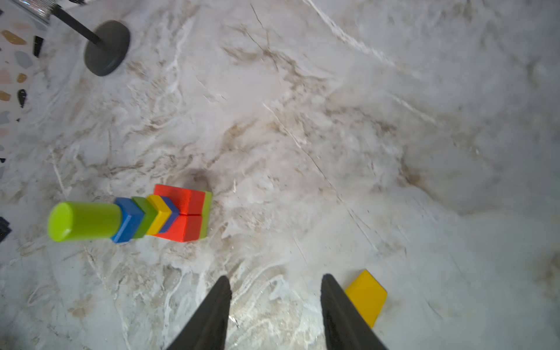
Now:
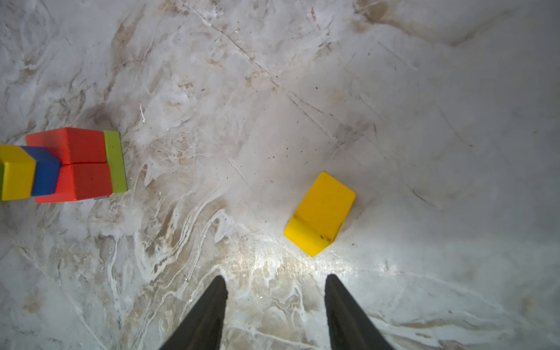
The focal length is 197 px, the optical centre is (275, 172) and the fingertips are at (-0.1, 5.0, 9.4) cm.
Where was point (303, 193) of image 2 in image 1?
[348, 281]
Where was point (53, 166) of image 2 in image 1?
[175, 215]
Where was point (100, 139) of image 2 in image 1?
[203, 198]
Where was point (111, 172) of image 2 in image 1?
[201, 222]
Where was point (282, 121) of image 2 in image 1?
[340, 225]
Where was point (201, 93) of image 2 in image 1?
[284, 187]
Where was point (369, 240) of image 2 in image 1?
[393, 332]
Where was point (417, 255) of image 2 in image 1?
out of view
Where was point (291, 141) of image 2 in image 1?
[344, 240]
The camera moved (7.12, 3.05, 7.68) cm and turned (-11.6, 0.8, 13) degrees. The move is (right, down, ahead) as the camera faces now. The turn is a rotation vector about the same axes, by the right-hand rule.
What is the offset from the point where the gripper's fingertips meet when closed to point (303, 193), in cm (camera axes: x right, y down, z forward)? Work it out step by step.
Same point in image 1: (348, 281)
Lens distortion: small
Corrected for the turn = (348, 281) rotated by (11.6, -0.8, -13) degrees = (356, 217)
Shift in x = 356 - 303 = 53 px
Pixels from centre = 356 - 275 = 81 px
Depth = (focal length * move right - pixels from centre * move ahead) / shift = (197 * 7.12 - 81 * 7.68) / 53 = (1402.64 - 622.08) / 53 = 780.56 / 53 = 14.7 cm
Right of the camera: about 2.1 cm
Down from the camera: about 1.4 cm
Offset = (right, down, depth) - fingertips = (2.1, 1.4, 14.7) - (-0.1, 5.0, 9.4) = (2.2, -3.6, 5.3) cm
Would the fingertips close on that exact spot? no
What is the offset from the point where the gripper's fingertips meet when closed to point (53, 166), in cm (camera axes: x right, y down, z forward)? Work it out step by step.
Same point in image 1: (175, 215)
Lens distortion: small
Corrected for the turn = (175, 215) rotated by (11.6, -0.8, -13) degrees = (183, 196)
Shift in x = 183 - 53 = 130 px
Pixels from centre = 183 - 275 = -92 px
Depth = (focal length * move right - pixels from centre * move ahead) / shift = (197 * 7.12 - (-92) * 7.68) / 130 = (1402.64 - (-706.56)) / 130 = 2109.2 / 130 = 16.2 cm
Right of the camera = (x - centre x) * depth / focal length = (53 - 275) * 16.2 / 197 = -18.3 cm
Down from the camera = (y - centre y) * depth / focal length = (166 - 172) * 16.2 / 197 = -0.5 cm
Offset = (right, down, depth) - fingertips = (-18.3, -0.5, 16.2) - (-0.1, 5.0, 9.4) = (-18.2, -5.5, 6.8) cm
Would the fingertips close on that exact spot? no
